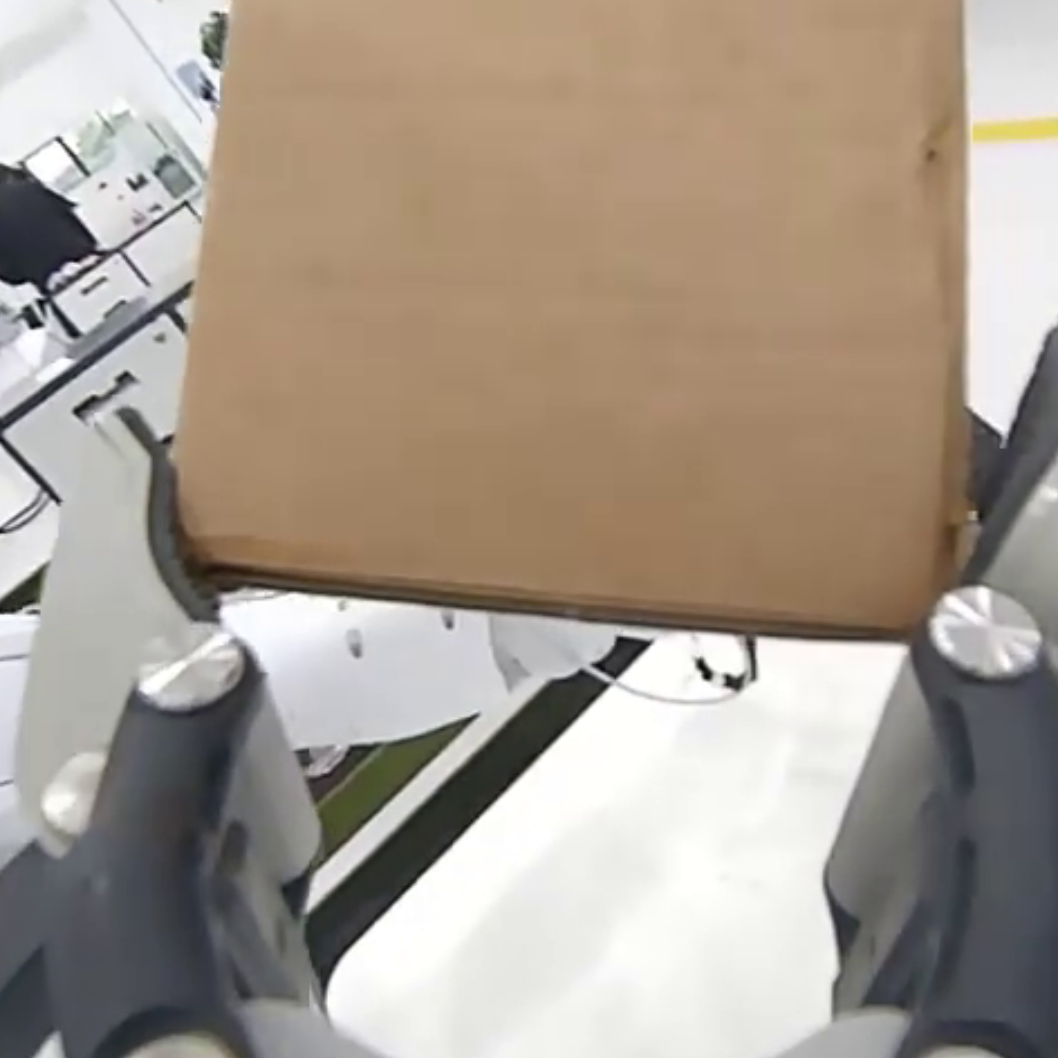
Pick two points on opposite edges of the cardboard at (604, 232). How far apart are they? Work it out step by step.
Actual size ≈ 7.4 cm
Edge pixels: (207, 224), (964, 241)
Apparent size = √((964 - 207)² + (241 - 224)²) = 757 px
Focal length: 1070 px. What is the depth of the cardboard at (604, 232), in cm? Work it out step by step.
Depth = focal length × actual size / apparent size = 1070 × 7.4 / 757 = 10.5 cm
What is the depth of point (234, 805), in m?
0.080
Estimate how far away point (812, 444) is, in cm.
9.5
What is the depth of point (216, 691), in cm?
8.4
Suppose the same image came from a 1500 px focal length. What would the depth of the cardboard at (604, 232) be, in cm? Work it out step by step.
Depth = focal length × actual size / apparent size = 1500 × 7.4 / 757 = 14.7 cm
